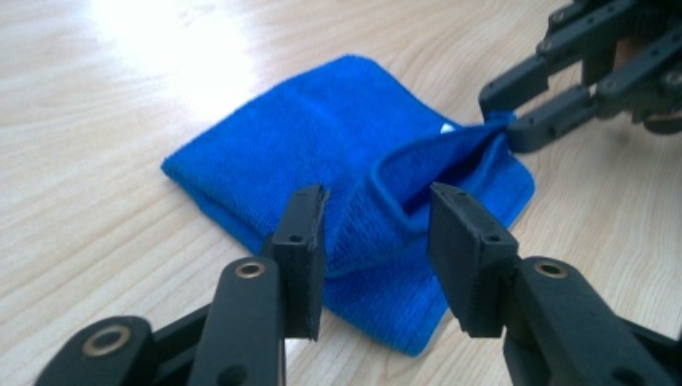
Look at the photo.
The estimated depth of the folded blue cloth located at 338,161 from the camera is 0.177 meters.
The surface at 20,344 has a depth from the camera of 0.125 meters.
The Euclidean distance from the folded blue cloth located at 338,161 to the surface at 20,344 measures 0.144 meters.
